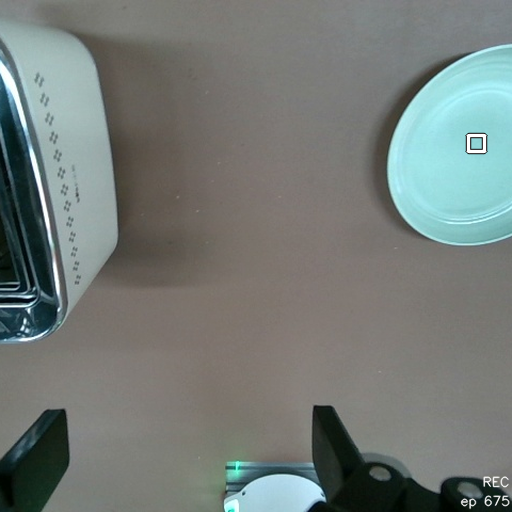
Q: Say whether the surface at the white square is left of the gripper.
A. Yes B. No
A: B
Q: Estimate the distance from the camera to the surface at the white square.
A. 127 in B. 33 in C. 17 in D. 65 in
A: C
